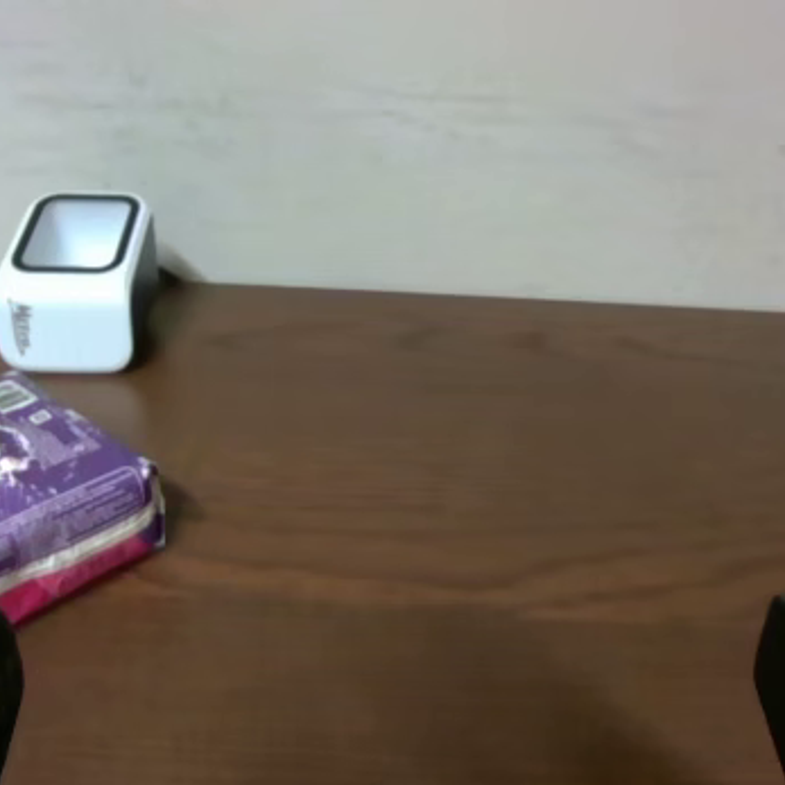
**Question:** How far forward must the end effector still travel before its fingertips draw level with the printed barcode at pixel x=7, y=397? I need it in cm.
**Answer:** 24.7cm.

**Question:** need to line the fingers up with the printed barcode at pixel x=7, y=397, which way, left or right?
**Answer:** Left.

